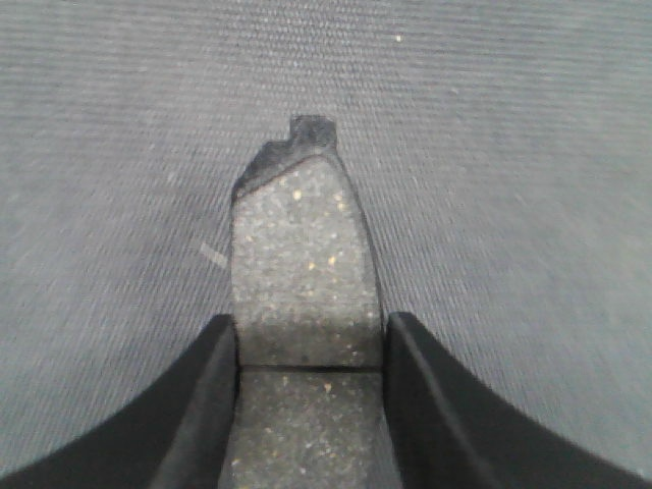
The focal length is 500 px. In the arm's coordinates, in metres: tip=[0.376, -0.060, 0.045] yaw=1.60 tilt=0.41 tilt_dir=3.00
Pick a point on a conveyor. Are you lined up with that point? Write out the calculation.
Conveyor: at (509, 153)
Going straight down, the gripper lands at: (316, 348)
Error right in the picture ≈ 0.068 m
Error up in the picture ≈ 0.055 m
Picture right, in the arm's axes = (cos(yaw), sin(yaw)) = (cos(1.60), sin(1.60)) = (-0.029, 1.000)
Picture up, in the arm's axes = (-sin(yaw), cos(yaw)) = (-1.000, -0.029)
Move = error right × picture right + error up × picture up = 0.068 × (-0.029, 1.000) + 0.055 × (-1.000, -0.029) = (-0.057, 0.066) m
Goal = tip + move = (0.376, -0.060) + (-0.057, 0.066) = (0.319, 0.006) m
Distance to move = √((-0.057)² + 0.066²) = 0.087 m
Lined up (within 0.02 m)? 0.087 ≥ 0.02, so no
